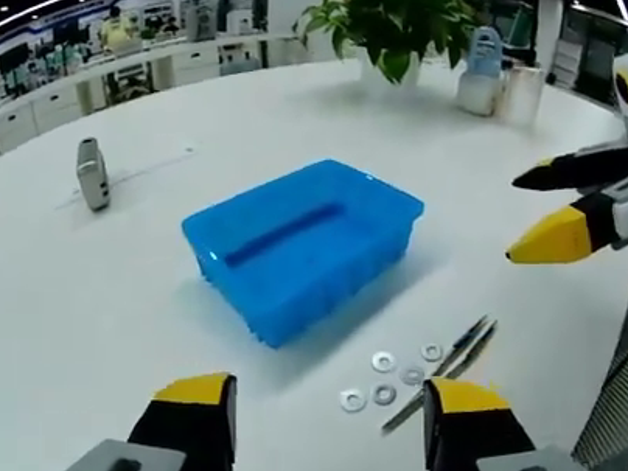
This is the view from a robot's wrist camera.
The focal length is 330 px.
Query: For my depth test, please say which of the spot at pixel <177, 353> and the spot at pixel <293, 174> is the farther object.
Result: the spot at pixel <293, 174>
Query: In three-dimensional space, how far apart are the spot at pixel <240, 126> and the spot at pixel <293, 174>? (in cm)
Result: approx. 31.8 centimetres
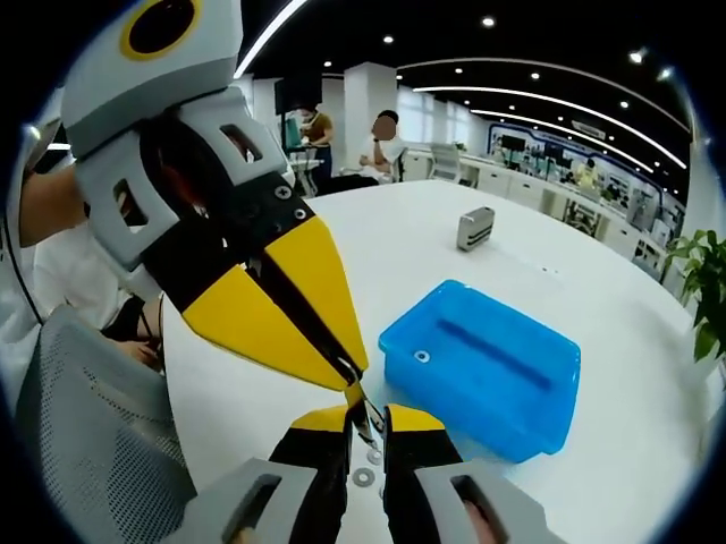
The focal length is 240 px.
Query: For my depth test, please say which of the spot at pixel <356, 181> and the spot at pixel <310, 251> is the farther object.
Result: the spot at pixel <356, 181>
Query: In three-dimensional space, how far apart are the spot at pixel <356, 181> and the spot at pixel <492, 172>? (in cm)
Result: approx. 147.2 centimetres
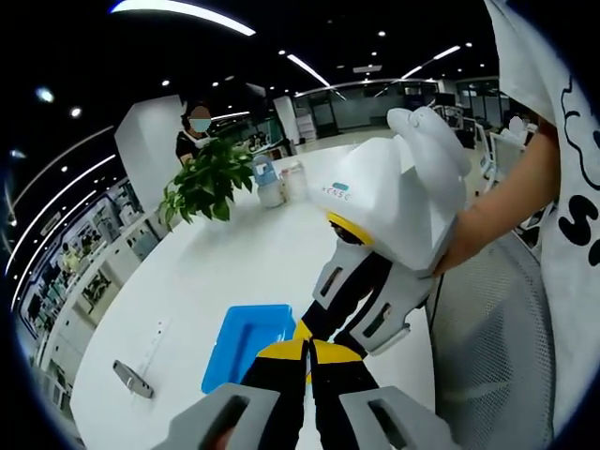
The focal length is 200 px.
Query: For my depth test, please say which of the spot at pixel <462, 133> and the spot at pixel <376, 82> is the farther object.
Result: the spot at pixel <376, 82>
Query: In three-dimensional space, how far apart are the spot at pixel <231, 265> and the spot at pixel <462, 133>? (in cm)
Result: approx. 426.5 centimetres
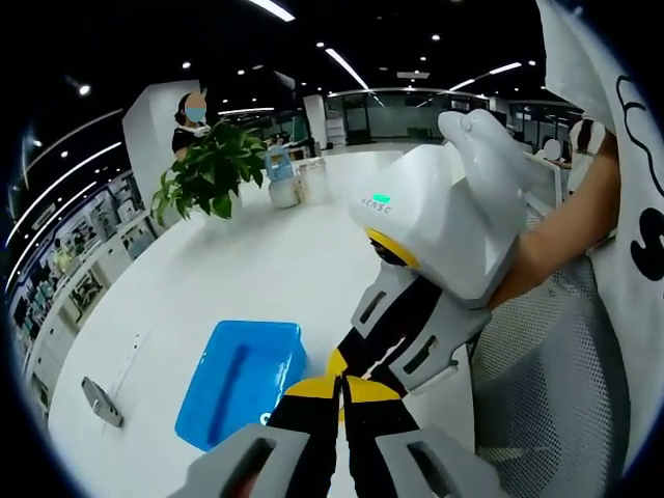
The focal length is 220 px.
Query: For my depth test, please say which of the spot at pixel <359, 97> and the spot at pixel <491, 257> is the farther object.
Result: the spot at pixel <359, 97>
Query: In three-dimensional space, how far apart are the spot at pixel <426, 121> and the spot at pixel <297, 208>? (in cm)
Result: approx. 565.6 centimetres
